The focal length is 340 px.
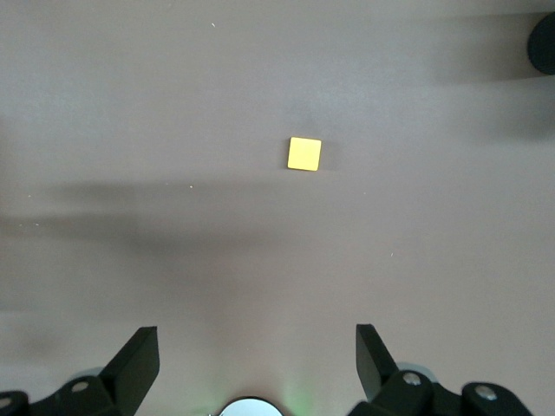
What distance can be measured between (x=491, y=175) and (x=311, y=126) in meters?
0.330

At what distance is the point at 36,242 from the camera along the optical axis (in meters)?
0.654

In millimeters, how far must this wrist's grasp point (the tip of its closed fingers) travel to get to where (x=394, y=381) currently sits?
75

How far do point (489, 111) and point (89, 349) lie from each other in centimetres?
90.3

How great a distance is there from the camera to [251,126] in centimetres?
58.7

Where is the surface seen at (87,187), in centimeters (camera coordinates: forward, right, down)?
(62.4, -36.0, -4.1)

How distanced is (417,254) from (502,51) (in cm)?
36.8

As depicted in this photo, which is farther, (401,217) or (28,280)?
(28,280)

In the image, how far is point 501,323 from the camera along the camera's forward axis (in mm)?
654

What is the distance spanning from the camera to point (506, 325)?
0.654m

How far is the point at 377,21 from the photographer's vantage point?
21.25 inches

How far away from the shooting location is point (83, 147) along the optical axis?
60.7 centimetres

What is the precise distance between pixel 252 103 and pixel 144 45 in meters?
0.206

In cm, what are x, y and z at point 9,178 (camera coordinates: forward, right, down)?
(62.5, -50.9, -5.7)

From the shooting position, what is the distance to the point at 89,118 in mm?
594

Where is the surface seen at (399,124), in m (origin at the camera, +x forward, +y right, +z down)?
(0.576, 0.206, -0.146)

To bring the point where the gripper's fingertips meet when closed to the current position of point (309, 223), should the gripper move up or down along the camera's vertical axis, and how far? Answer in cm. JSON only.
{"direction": "up", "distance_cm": 3.4}

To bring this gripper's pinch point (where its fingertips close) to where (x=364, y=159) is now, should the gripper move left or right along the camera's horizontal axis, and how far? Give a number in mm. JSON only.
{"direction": "right", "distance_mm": 161}

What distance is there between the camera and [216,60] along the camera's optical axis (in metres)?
0.564

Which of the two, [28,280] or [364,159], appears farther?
[28,280]

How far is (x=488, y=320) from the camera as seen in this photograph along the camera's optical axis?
0.653m

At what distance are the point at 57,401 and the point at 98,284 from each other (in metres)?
0.653

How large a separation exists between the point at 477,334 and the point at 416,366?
0.136 meters

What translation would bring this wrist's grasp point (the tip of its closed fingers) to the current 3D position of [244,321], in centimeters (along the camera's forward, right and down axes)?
(51.3, -5.9, 16.8)

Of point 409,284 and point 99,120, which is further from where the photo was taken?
point 409,284
